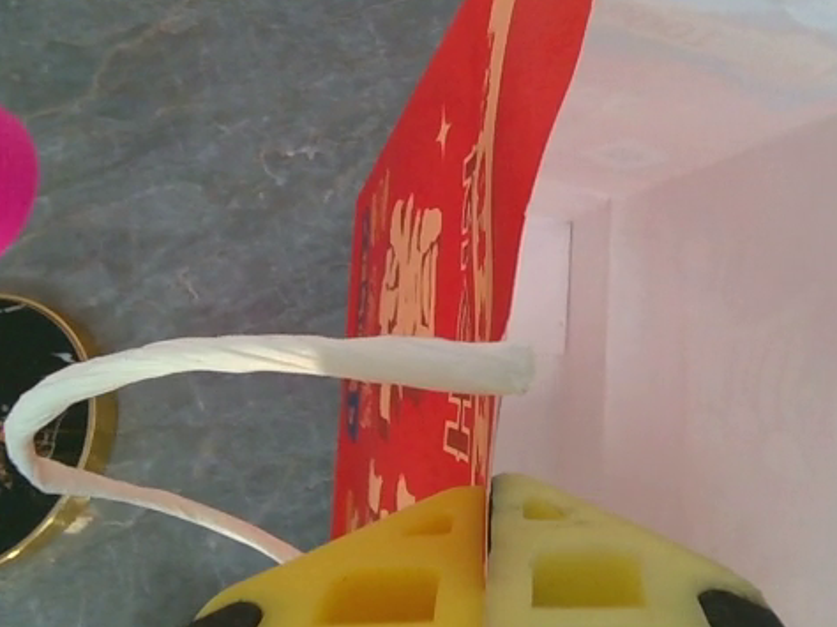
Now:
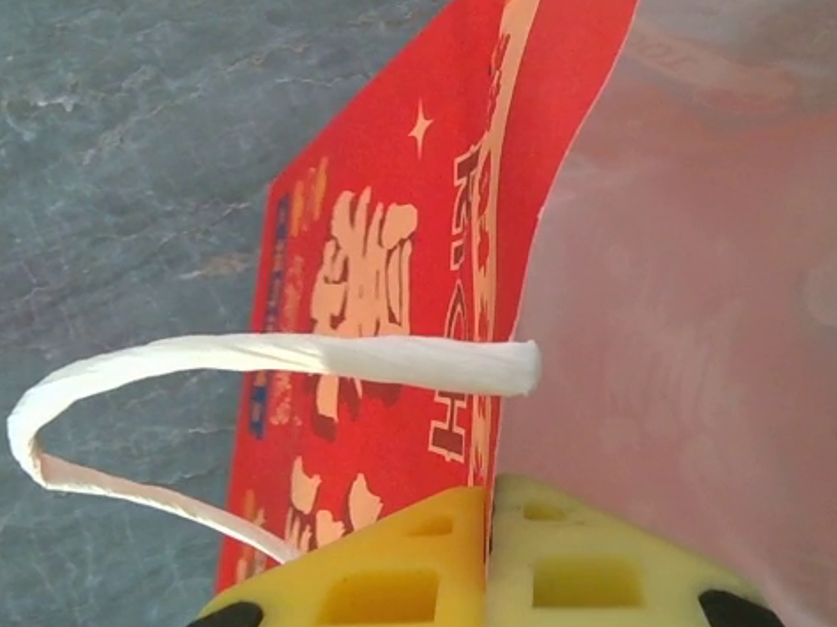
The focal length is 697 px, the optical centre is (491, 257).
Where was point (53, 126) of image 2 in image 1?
[300, 172]
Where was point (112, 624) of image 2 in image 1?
hidden
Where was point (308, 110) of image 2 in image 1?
hidden
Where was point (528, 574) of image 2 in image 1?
on the gripper
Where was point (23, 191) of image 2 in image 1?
[277, 227]
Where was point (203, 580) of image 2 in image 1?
hidden
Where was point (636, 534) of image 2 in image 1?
on the gripper
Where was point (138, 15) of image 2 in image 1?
[365, 75]
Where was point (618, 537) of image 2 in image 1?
on the gripper
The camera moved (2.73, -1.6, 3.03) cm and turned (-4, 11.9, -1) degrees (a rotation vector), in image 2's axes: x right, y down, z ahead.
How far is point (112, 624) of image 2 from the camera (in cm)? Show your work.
Match in image 1: hidden, so can't triangulate
Estimated depth ≈ 32.2 cm
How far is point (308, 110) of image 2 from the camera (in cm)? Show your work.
Match in image 1: hidden, so can't triangulate
Estimated depth ≈ 38.8 cm
